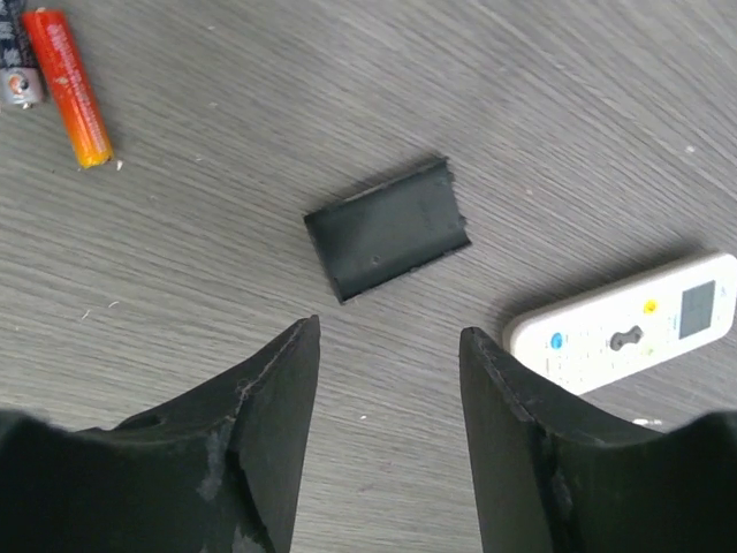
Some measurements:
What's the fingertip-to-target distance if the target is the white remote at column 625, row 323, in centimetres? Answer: 14.2
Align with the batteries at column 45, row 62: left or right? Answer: left
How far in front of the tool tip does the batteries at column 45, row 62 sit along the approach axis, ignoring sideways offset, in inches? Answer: 2.2
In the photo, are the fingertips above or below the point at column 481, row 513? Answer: above
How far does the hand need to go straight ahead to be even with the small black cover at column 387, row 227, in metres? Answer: 0.062
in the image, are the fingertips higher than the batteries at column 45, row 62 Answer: no
